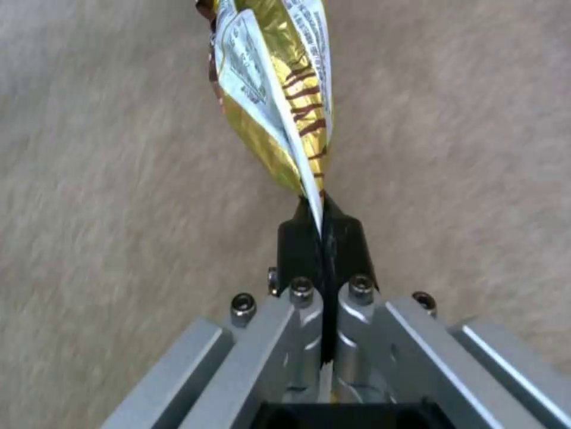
pixel (x=49, y=259) depth ... 220 millimetres
depth of the wrapper located at (x=279, y=101) ... 122 millimetres
closer: pixel (x=551, y=279) or pixel (x=131, y=67) ... pixel (x=551, y=279)
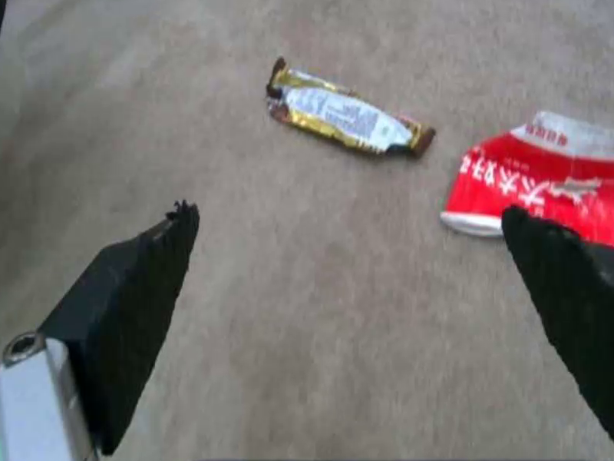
pixel (x=184, y=447) depth ... 269 millimetres
depth of the wrapper located at (x=348, y=117) ... 397 millimetres
closer: pixel (x=142, y=253) or pixel (x=142, y=63) ... pixel (x=142, y=253)
